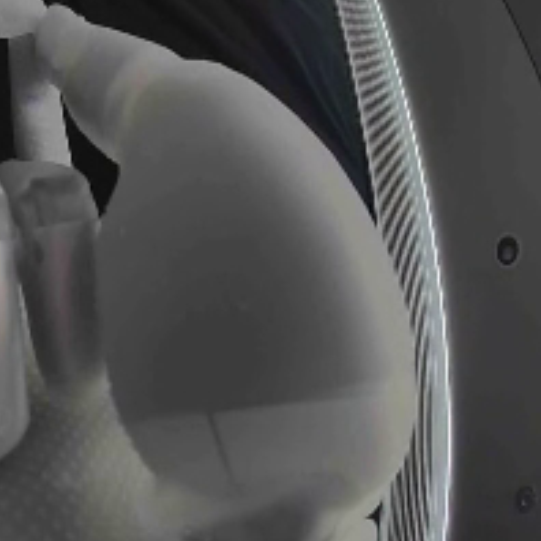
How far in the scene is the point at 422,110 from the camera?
1.45 metres

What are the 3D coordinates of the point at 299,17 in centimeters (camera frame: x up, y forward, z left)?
(79.3, 138.2, -16.5)

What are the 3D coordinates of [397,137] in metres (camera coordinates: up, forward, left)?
(0.393, 1.498, -0.539)

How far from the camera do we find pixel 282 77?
3.844ft

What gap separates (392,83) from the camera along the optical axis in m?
1.54

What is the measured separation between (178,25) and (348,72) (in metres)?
1.06

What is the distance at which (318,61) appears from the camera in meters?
1.42

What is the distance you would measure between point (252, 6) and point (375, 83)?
71.2 cm

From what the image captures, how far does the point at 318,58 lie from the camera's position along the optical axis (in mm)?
1427

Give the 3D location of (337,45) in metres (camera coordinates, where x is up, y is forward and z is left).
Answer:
(0.802, 1.631, -0.361)

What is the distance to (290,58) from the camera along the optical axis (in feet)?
4.08

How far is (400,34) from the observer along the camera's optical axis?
1.55m

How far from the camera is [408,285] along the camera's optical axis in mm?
1375

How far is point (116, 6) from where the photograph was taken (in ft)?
2.16
